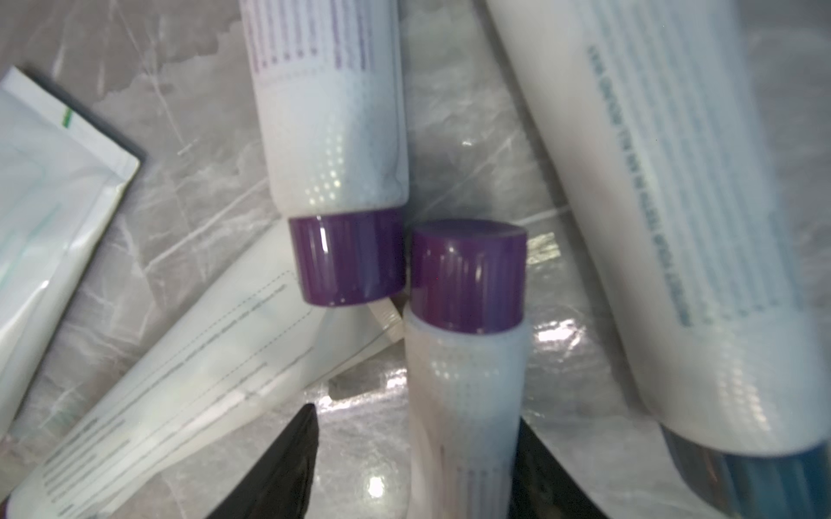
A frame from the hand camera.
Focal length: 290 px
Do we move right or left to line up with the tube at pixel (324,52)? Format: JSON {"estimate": "left"}
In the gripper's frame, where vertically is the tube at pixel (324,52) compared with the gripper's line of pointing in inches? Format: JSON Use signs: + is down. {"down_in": -3.8}
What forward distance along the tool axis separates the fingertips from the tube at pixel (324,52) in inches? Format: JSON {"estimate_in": 0.3}
